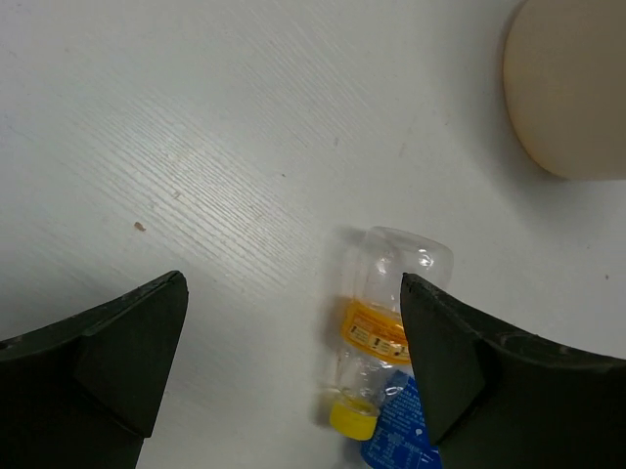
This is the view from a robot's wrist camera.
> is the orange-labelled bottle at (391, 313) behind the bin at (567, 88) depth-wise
Nope.
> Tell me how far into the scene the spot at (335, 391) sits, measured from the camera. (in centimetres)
29.2 cm.
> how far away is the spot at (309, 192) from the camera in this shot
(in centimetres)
28.2 cm.
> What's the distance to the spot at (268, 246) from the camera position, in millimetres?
268 mm.
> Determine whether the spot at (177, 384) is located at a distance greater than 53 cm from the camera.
Nope.
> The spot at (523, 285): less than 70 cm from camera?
Yep.
